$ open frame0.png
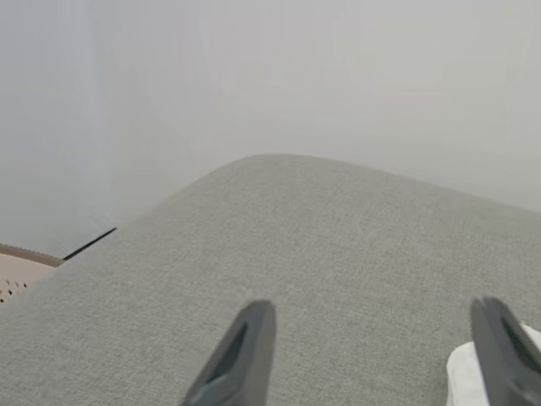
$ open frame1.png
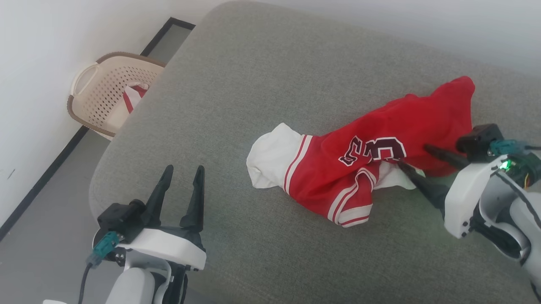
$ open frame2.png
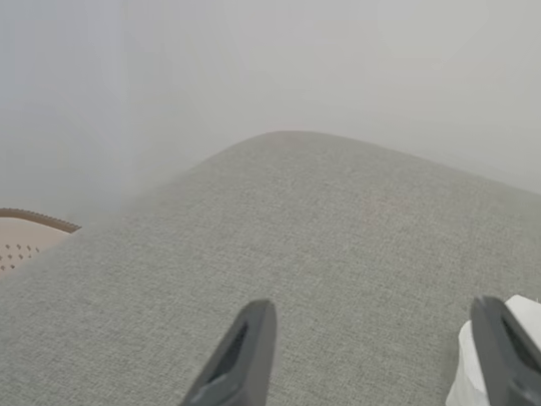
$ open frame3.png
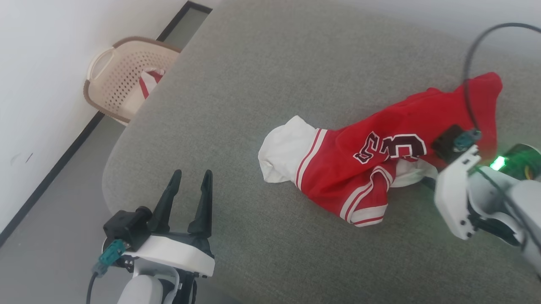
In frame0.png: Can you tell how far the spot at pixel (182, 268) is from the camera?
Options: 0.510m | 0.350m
0.350m
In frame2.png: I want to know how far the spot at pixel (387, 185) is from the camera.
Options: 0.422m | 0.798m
0.422m
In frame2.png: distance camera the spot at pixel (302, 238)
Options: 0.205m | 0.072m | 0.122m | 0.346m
0.346m
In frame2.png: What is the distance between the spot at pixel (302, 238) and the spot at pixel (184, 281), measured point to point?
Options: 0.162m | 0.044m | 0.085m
0.085m
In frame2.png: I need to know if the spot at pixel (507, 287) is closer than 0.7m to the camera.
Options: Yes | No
Yes
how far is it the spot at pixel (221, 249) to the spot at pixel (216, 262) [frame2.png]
0.012m
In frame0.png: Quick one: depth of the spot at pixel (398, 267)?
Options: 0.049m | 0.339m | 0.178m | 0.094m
0.339m
